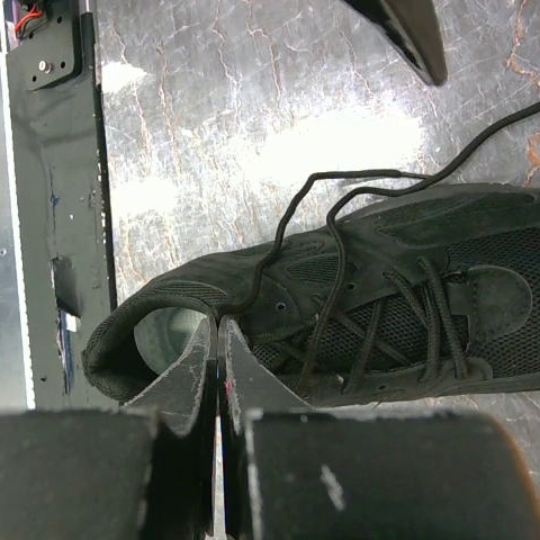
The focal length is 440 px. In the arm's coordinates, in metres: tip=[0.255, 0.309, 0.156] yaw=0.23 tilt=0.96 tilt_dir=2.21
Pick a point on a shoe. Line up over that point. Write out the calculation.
Shoe: pixel (464, 300)
Where the gripper would land: (267, 319)
Offset right in the image: about 0.072 m
Offset up in the image: about 0.008 m
Image right, in the arm's axes = (cos(yaw), sin(yaw)) = (cos(0.23), sin(0.23)) = (0.974, 0.228)
Image up, in the arm's axes = (-sin(yaw), cos(yaw)) = (-0.228, 0.974)
Move = offset right * image right + offset up * image up = 0.072 * (0.974, 0.228) + 0.008 * (-0.228, 0.974) = (0.068, 0.024) m
New position = tip + move = (0.255, 0.309) + (0.068, 0.024) = (0.323, 0.333) m
Distance to move = sqrt(0.068^2 + 0.024^2) = 0.072 m
Lined up before the move (within 0.02 m)? 0.072 >= 0.02, so no
